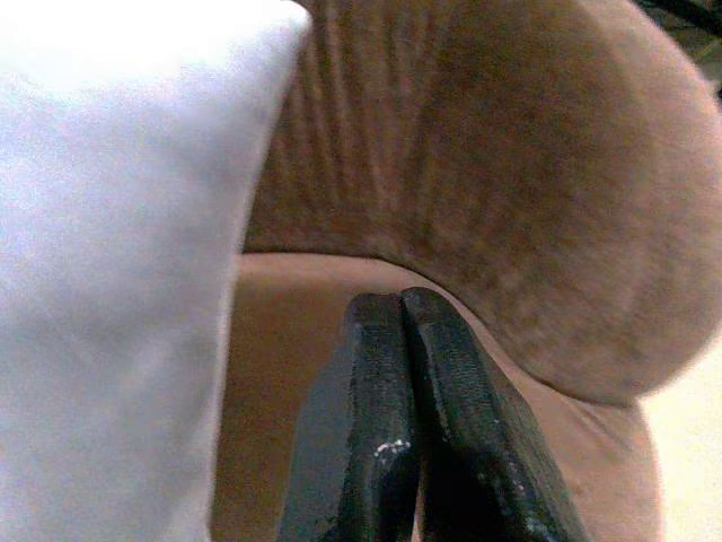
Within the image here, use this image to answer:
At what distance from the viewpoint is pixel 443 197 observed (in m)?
0.489

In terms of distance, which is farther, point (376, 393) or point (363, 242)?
point (363, 242)

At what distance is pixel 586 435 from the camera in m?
0.435

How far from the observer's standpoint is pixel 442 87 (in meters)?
0.459

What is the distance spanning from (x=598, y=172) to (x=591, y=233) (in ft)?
0.162

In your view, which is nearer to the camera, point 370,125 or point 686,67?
point 686,67

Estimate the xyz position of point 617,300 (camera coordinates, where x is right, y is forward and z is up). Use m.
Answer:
(0.215, 0.382, -0.028)

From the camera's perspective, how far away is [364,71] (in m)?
0.479

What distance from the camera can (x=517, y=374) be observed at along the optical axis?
47.7 centimetres

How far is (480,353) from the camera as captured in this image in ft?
0.230

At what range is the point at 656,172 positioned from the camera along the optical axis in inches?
13.99

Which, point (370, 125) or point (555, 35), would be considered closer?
point (555, 35)

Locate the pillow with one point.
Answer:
[103,260]

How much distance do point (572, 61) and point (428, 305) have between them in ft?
1.292

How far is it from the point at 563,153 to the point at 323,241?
301mm

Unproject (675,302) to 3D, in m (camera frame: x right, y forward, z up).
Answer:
(0.255, 0.369, -0.028)

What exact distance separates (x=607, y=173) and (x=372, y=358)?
0.369 metres

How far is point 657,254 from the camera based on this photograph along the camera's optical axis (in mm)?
359
